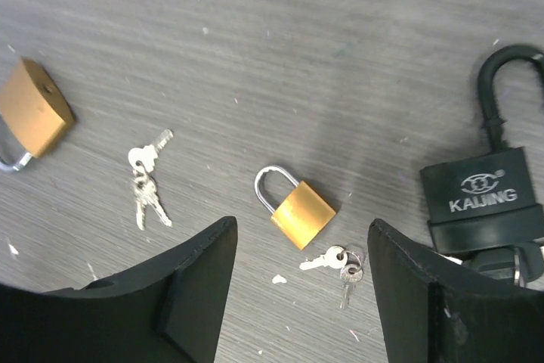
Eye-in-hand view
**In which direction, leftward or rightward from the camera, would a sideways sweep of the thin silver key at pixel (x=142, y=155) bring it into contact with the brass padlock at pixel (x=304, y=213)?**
rightward

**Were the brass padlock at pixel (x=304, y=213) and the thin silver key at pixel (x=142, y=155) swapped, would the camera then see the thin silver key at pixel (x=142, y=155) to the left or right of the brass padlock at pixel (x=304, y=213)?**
right

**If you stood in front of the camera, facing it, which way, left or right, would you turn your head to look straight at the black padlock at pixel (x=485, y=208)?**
left

